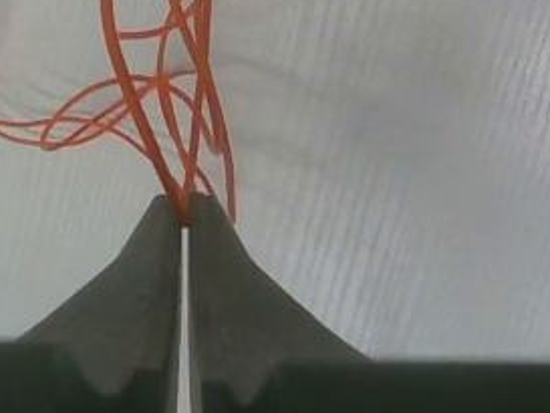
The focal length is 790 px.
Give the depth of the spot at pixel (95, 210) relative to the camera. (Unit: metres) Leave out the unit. 0.301
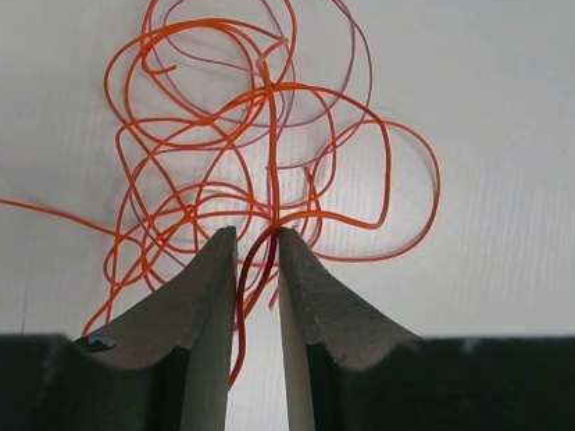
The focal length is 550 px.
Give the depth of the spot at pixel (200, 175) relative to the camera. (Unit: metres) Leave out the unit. 0.276
